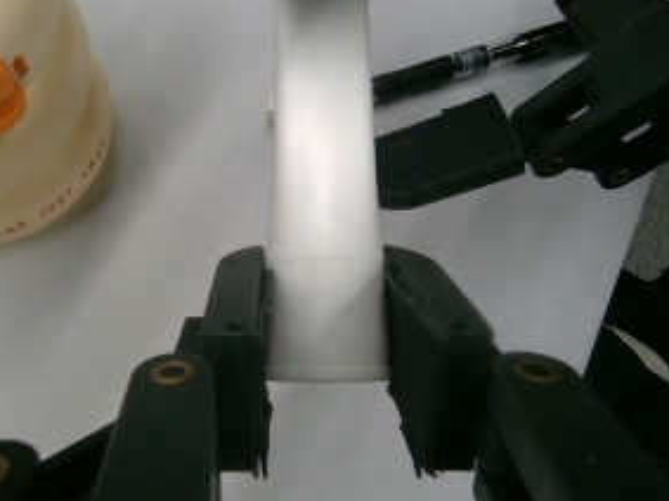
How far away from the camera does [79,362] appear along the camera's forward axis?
0.586 ft

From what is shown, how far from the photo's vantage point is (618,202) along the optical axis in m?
0.244

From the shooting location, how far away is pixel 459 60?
238mm

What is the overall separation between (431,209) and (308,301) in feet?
0.509

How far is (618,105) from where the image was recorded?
12.7cm

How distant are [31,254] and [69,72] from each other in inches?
3.00

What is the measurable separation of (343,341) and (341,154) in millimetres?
30

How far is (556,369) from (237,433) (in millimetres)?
44

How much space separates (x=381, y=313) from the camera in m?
0.084

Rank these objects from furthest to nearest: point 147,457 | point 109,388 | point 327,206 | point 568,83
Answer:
point 109,388
point 568,83
point 327,206
point 147,457

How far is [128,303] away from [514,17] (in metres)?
0.226

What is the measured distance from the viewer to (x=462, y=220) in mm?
227

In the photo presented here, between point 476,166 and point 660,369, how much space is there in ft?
0.947

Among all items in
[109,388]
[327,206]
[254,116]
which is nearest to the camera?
[327,206]

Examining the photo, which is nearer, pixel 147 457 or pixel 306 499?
pixel 147 457

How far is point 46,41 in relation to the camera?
12.8 centimetres

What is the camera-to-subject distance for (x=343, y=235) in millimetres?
81

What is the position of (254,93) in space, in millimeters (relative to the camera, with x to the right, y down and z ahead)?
(-36, -69, 225)

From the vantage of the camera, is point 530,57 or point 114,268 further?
point 530,57

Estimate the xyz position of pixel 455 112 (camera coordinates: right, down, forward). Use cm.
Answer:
(3.2, -3.8, 14.5)

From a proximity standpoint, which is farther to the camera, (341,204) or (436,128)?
(436,128)

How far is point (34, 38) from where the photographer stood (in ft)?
0.403

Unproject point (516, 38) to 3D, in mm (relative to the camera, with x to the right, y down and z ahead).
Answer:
(82, -97, 249)
